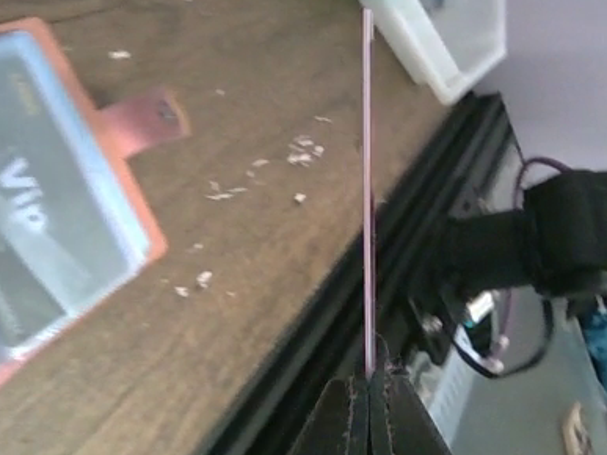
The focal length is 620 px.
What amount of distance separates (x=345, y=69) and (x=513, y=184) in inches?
13.87

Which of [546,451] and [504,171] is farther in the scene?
[504,171]

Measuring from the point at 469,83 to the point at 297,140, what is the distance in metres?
0.20

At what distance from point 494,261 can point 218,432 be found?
26.2 centimetres

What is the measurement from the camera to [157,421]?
0.26m

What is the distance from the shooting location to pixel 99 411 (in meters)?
0.23

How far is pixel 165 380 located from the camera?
10.29 inches

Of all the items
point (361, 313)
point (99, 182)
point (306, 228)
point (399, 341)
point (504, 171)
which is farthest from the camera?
point (504, 171)

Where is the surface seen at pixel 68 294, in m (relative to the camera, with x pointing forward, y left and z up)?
(0.219, 0.079, -0.022)

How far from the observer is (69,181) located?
229mm

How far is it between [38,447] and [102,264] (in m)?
0.06

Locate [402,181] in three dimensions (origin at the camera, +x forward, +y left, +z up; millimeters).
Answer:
(471, -77, 36)

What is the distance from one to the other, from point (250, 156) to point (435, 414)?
23.4 centimetres

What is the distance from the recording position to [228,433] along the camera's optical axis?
11.17 inches

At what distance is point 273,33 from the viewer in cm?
36.6

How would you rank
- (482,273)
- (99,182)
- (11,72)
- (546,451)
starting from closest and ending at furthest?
(11,72) → (99,182) → (482,273) → (546,451)

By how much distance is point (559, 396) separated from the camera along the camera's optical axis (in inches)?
26.89

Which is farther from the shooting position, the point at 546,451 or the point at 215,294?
the point at 546,451

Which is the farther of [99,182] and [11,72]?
[99,182]

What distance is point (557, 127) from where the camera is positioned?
72.3 cm

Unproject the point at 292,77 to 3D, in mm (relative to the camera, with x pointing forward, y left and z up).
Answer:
(375, 6, 92)

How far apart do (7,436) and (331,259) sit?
20.5 cm

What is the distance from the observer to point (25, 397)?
215mm
